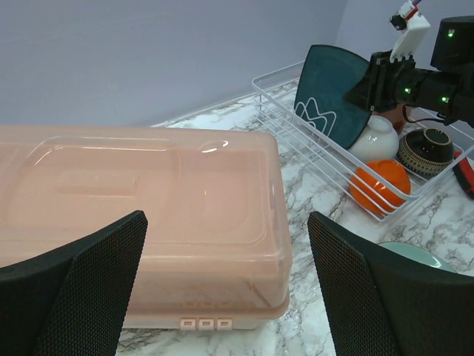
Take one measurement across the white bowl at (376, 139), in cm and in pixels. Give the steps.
True span ≈ 8.7 cm
Edges: (362, 132), (396, 154)
Span in pixels = √((396 - 362)² + (154 - 132)²) = 40 px
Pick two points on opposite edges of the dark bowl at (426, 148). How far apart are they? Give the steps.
True span ≈ 9.9 cm
Edges: (409, 132), (442, 169)
Span in pixels = √((442 - 409)² + (169 - 132)²) = 50 px
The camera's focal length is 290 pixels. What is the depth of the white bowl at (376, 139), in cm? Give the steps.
Depth = focal length × true span / span in pixels = 290 × 8.7 / 40 = 63.1 cm
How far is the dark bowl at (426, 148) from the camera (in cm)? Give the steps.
Depth = focal length × true span / span in pixels = 290 × 9.9 / 50 = 57.4 cm
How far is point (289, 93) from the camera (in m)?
0.818
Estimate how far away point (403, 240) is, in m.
0.522
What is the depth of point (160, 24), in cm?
56.0
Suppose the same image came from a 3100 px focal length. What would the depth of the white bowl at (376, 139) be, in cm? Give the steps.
Depth = focal length × true span / span in pixels = 3100 × 8.7 / 40 = 674.2 cm
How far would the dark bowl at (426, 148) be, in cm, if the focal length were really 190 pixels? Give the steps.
Depth = focal length × true span / span in pixels = 190 × 9.9 / 50 = 37.6 cm
